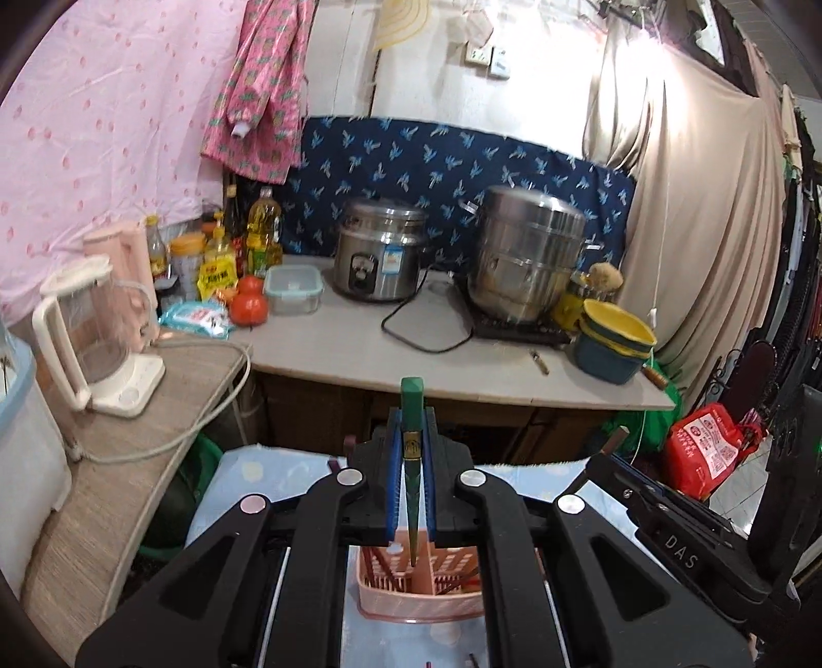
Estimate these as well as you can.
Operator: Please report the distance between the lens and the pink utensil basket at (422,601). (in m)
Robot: roughly 0.186 metres
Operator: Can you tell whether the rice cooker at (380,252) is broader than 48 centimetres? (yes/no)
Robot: no
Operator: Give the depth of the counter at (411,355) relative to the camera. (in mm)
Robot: roughly 672 millimetres
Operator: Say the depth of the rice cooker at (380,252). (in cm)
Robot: roughly 76.3 centimetres
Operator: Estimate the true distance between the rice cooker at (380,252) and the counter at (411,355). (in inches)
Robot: roughly 10.8 inches
